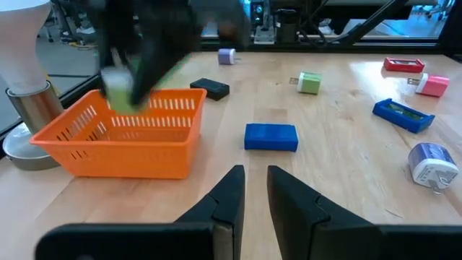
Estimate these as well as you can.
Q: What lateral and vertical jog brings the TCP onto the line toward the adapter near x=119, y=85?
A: Left 0.10 m and up 0.03 m
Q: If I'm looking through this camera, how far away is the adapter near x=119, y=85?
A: 0.19 m
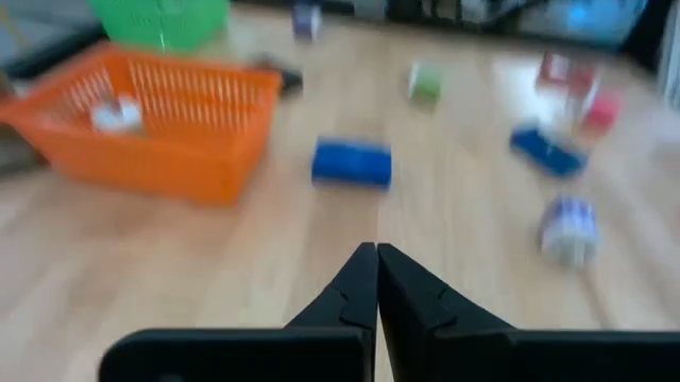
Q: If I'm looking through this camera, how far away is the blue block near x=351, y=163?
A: 0.27 m
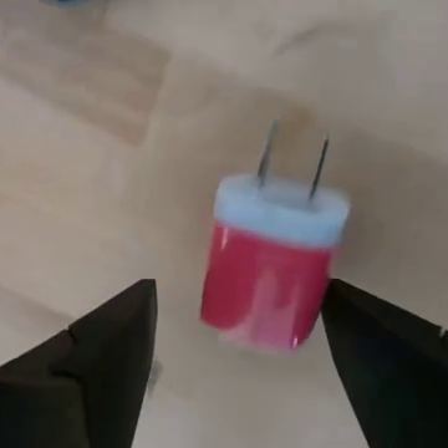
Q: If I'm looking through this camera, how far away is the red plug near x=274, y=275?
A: 0.09 m
